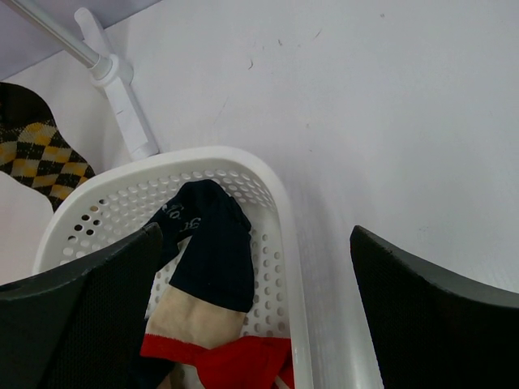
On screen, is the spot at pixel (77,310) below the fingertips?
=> yes
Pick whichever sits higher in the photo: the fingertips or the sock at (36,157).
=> the sock at (36,157)
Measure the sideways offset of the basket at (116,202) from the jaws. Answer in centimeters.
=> 13.4 cm to the left
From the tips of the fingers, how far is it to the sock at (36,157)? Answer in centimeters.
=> approximately 31.5 cm
